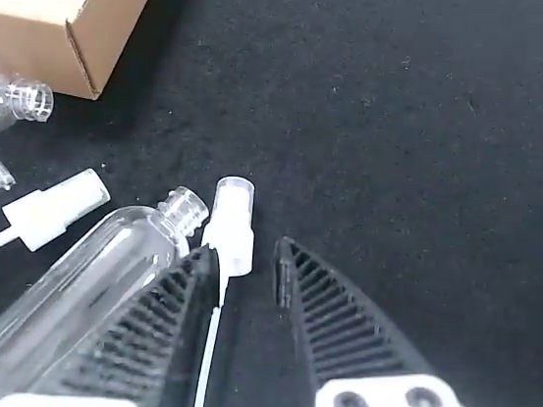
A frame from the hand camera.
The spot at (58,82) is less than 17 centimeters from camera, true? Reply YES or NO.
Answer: NO
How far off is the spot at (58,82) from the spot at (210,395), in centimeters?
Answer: About 16.2 centimeters apart.
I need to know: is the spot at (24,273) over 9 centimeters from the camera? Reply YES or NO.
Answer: YES
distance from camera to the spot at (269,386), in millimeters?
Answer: About 171 millimeters.
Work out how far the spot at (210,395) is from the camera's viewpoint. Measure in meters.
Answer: Maybe 0.169 meters.
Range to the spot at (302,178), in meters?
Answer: 0.212 meters, roughly.
